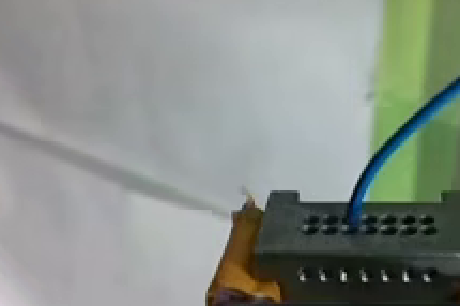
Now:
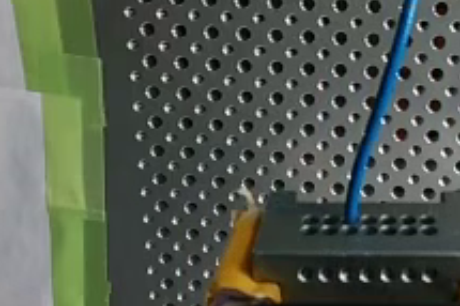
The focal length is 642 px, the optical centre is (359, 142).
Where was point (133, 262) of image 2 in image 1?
out of view
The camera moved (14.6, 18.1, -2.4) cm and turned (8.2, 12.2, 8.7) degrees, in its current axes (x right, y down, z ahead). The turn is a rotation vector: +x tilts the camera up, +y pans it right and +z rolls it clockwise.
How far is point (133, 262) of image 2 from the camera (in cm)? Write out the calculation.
In image 1: out of view, so can't triangulate
Estimated depth ≈ 45.6 cm
